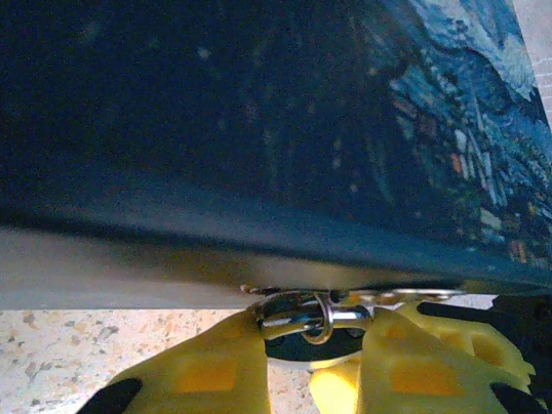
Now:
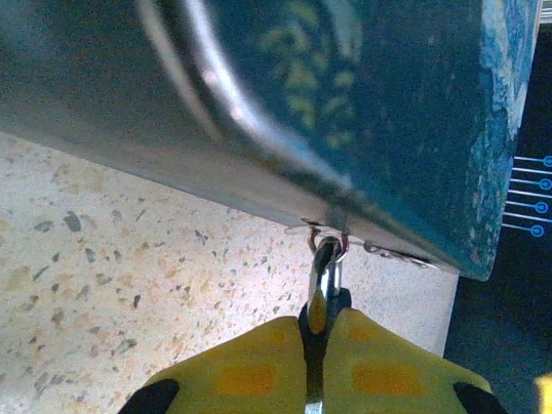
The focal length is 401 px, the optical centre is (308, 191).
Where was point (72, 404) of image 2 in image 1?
[68, 383]
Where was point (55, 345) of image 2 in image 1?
[35, 340]
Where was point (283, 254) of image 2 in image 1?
hidden
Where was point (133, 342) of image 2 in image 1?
[115, 328]
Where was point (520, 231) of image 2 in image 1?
out of view
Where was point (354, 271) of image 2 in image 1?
hidden
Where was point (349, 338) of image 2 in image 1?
on the gripper
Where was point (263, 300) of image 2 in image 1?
hidden
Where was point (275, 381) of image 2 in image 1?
on the gripper
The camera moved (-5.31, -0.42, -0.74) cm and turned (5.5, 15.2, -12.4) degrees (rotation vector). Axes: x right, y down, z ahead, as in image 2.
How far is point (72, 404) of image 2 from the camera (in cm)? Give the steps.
Match in image 1: (68, 383)
Lens distortion: small
Without the rotation = (68, 383) rotated by (-5.5, -15.2, 12.4) degrees = (-187, 402)
Shift in x = -187 - 72 = -259 px
Pixels from centre = -187 - 308 = -495 px
Depth = (focal length * move right - pixels from centre * move ahead) / shift = (401 * (-5.31) - (-495) * (-0.74)) / (-259) = (-2129.31 - 366.3) / (-259) = -2495.61 / (-259) = 9.6 cm
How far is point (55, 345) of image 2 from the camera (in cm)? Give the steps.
Match in image 1: (35, 340)
Lens distortion: small
Without the rotation = (35, 340) rotated by (-5.5, -15.2, 12.4) degrees = (-222, 338)
Shift in x = -222 - 55 = -277 px
Pixels from centre = -222 - 308 = -530 px
Depth = (focal length * move right - pixels from centre * move ahead) / shift = (401 * (-5.31) - (-530) * (-0.74)) / (-277) = (-2129.31 - 392.2) / (-277) = -2521.51 / (-277) = 9.1 cm
